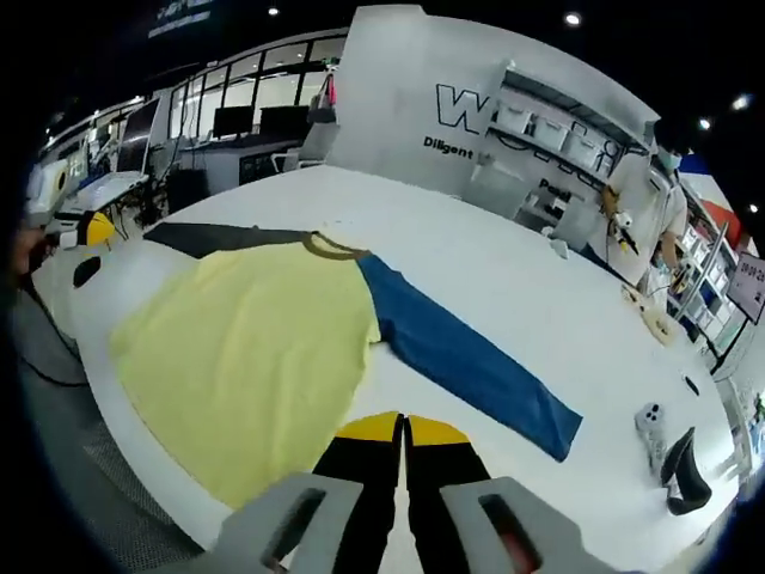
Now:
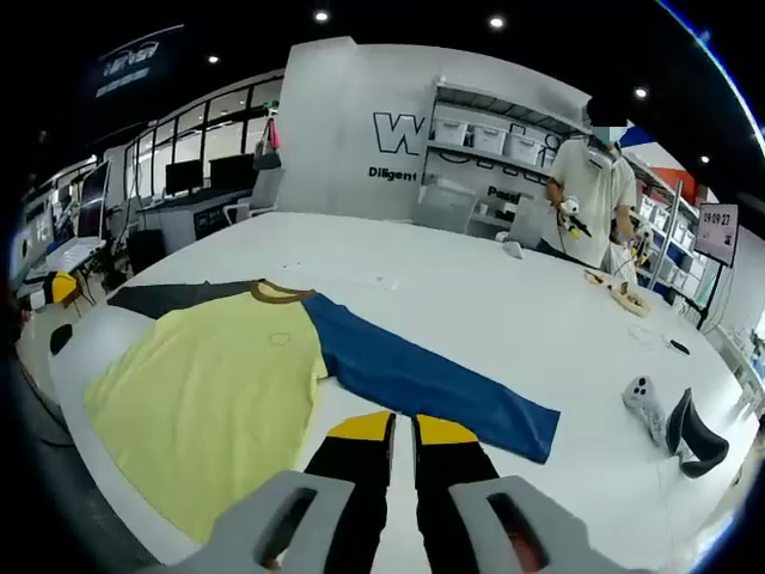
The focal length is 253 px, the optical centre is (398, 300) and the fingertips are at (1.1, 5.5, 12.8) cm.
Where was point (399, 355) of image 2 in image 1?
[450, 331]
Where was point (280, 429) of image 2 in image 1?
[328, 391]
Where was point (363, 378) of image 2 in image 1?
[416, 348]
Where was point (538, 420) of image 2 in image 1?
[563, 420]
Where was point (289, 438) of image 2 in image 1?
[337, 402]
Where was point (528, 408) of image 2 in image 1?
[556, 406]
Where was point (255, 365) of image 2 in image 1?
[305, 319]
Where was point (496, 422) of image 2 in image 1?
[528, 413]
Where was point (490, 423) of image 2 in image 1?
[523, 413]
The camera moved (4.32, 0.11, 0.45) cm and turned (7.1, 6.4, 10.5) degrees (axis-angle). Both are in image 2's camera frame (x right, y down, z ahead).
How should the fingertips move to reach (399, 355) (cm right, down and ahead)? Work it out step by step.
Same point in image 1: (450, 331)
Lens distortion: small
Corrected for the turn = (450, 331) rotated by (-7.1, -6.4, -10.5) degrees = (430, 355)
Disparity in x = 430 - 399 = 31 px
Pixels from centre = 430 - 398 = 32 px
Depth = (focal length * move right - pixels from centre * move ahead) / disparity = (253 * 4.32 - 32 * 0.45) / 31 = (1092.96 - 14.4) / 31 = 1078.56 / 31 = 34.8 cm
Right of the camera ~ 0.2 cm
Down from the camera ~ 7.8 cm
Offset = (right, down, depth) - fingertips = (0.2, 7.8, 34.8) - (1.1, 5.5, 12.8) = (-0.9, 2.3, 22.0) cm
Between the fingers? no
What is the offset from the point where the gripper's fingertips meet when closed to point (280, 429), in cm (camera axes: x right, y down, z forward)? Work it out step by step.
Same point in image 1: (328, 391)
Lens distortion: too large to triangulate
Depth ~ 21.3 cm
Right of the camera ~ -12.0 cm
Down from the camera ~ 13.2 cm
Offset = (right, down, depth) - fingertips = (-12.0, 13.2, 21.3) - (1.1, 5.5, 12.8) = (-13.1, 7.7, 8.5) cm
Between the fingers? no
